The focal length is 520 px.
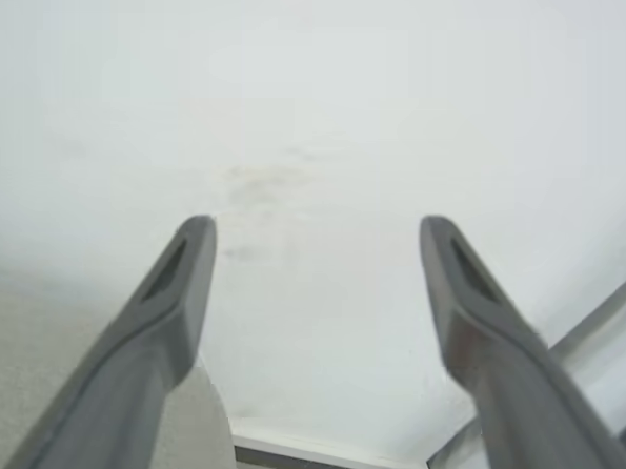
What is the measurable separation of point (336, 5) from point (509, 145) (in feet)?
0.833

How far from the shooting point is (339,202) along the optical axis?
0.573 meters

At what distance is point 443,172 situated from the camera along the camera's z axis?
1.886 feet

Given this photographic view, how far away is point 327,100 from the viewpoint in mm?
503

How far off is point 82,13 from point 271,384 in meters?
0.515

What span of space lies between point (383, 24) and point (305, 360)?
17.44 inches

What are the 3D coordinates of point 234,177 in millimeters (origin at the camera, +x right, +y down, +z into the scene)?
(-82, -61, 534)

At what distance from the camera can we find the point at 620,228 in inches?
26.48

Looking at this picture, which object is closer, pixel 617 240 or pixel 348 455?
pixel 617 240

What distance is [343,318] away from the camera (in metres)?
0.675

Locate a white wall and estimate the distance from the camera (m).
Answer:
[313, 40], 0.466 m

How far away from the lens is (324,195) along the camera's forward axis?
0.564 meters

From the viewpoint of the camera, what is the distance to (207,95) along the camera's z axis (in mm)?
479

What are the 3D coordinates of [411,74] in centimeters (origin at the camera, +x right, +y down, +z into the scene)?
(9.8, -16.0, 50.3)

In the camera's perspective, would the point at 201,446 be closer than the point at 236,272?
Yes

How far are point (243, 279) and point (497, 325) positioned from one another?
543 mm

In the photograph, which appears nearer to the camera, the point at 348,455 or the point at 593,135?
the point at 593,135

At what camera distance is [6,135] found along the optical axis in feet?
1.544
